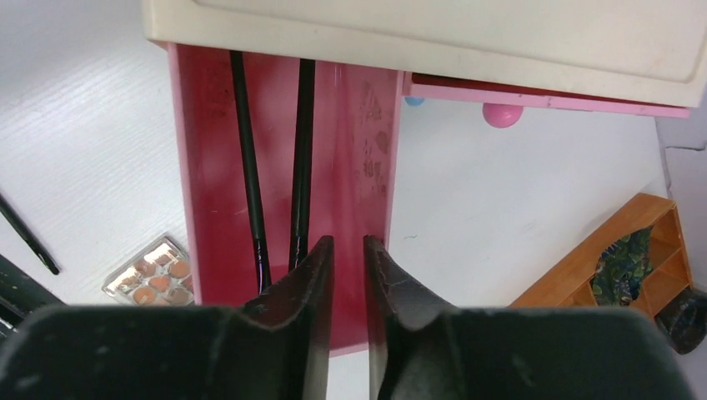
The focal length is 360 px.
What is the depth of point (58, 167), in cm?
29.3
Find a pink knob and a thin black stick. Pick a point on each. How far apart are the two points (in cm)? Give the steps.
Pink knob: pixel (502, 114), depth ≈ 17.6 cm
Thin black stick: pixel (305, 93), depth ≈ 14.8 cm
Offset in the image plane ≈ 9.3 cm
Depth offset = 17.6 − 14.8 = 2.8 cm
Total distance = √(offset in the image plane² + depth offset²) = √(9.3² + 2.8²) = 9.7 cm
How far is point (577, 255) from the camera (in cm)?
51.1
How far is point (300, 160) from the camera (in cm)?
14.8
